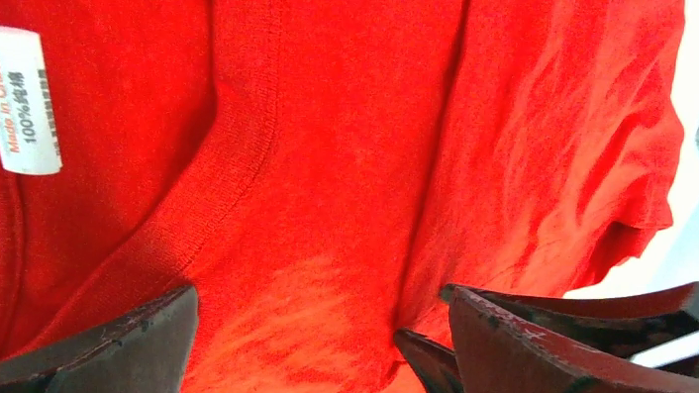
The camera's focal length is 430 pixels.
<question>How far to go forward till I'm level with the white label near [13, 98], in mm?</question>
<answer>Close to 6 mm.</answer>
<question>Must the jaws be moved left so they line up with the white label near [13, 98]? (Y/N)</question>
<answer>Y.</answer>
